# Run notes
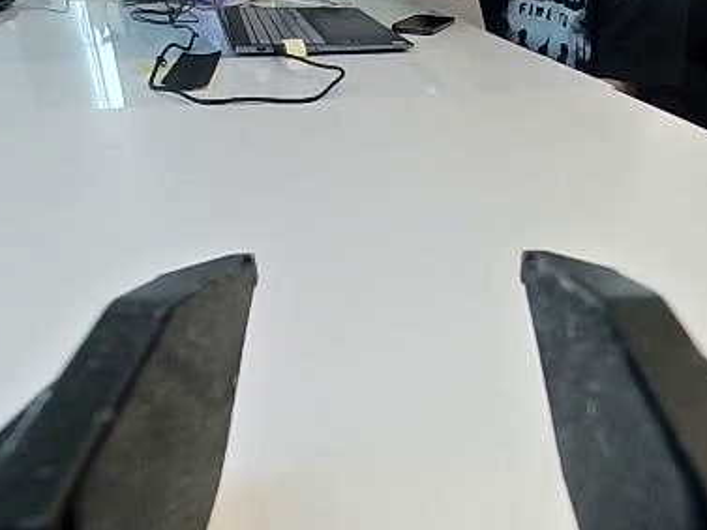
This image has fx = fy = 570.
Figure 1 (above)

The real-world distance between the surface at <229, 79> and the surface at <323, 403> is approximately 0.44 m.
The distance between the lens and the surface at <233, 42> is 0.68 m.
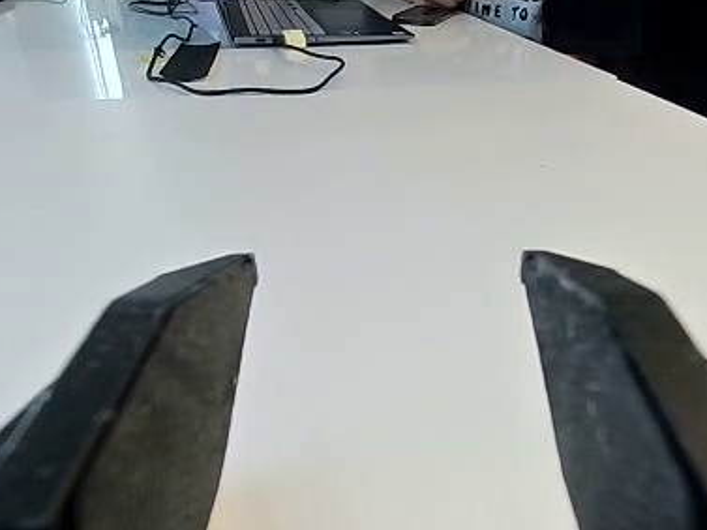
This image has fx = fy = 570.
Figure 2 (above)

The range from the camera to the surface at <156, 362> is 0.07 m.
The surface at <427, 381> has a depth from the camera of 0.20 m.
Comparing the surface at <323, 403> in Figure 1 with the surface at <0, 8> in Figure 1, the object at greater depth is the surface at <0, 8> in Figure 1.
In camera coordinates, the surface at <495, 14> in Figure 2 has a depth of 0.87 m.
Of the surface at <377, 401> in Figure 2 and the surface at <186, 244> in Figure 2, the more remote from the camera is the surface at <186, 244> in Figure 2.
